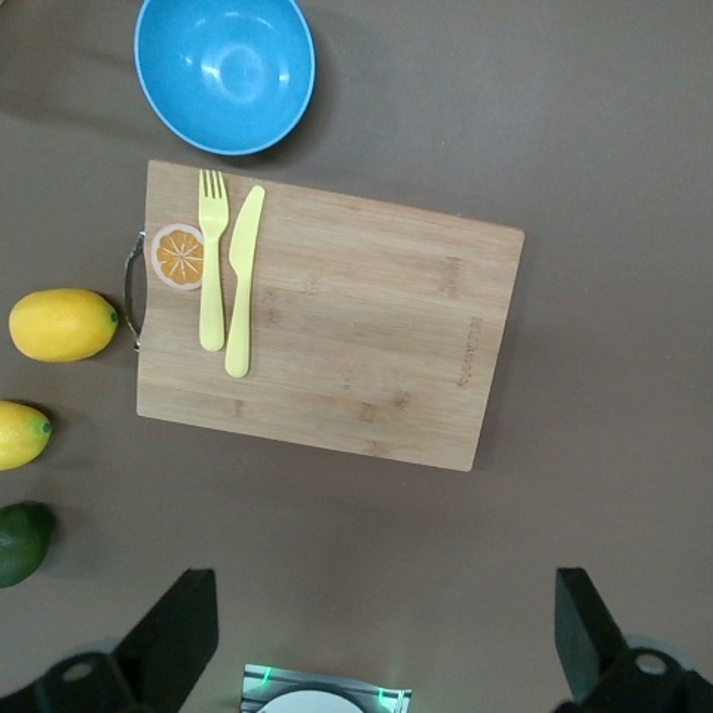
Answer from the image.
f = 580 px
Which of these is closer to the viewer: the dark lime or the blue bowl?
blue bowl
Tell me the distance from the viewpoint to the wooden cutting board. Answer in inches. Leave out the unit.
20.6
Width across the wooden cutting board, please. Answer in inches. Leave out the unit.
12.8
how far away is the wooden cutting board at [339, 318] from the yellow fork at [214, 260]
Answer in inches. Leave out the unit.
4.7
